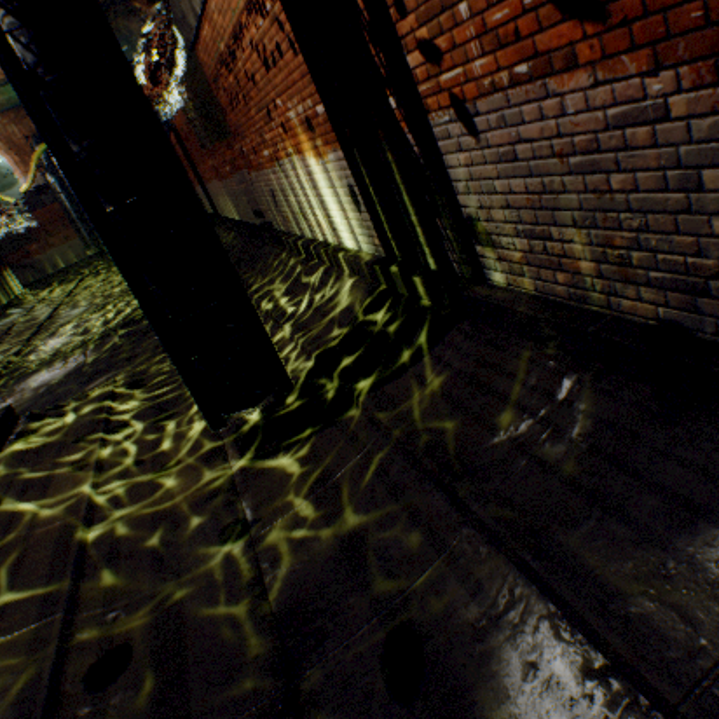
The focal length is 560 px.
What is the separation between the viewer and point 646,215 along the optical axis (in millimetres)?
2471

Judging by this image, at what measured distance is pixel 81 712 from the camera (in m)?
3.14

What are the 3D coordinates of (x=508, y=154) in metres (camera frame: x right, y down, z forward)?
(0.86, -1.19, 3.10)

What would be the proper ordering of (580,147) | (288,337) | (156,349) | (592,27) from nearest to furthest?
(592,27) < (580,147) < (288,337) < (156,349)

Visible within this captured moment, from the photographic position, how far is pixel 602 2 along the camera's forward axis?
2062 mm

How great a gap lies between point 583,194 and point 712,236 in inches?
26.9

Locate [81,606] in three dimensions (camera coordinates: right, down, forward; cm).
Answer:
(-185, 161, 388)

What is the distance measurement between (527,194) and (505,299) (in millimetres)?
827

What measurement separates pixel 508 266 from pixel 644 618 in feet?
7.34

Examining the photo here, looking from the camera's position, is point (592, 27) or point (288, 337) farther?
point (288, 337)

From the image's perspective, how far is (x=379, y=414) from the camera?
4.30 meters

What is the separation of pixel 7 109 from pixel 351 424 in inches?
1273

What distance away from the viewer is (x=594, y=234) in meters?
2.85

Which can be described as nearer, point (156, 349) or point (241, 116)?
point (241, 116)

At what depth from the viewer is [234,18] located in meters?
6.35

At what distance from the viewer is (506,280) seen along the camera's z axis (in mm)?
3895

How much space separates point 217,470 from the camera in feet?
16.9

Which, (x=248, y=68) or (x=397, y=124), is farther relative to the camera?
(x=248, y=68)

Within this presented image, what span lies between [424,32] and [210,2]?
5.27 metres

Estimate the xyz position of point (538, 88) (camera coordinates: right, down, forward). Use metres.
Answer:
(0.88, -1.34, 2.61)

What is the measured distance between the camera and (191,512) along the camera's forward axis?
4.69m

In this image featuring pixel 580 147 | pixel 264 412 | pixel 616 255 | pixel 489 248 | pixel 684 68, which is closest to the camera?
pixel 684 68

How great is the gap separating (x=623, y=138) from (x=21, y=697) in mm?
4158
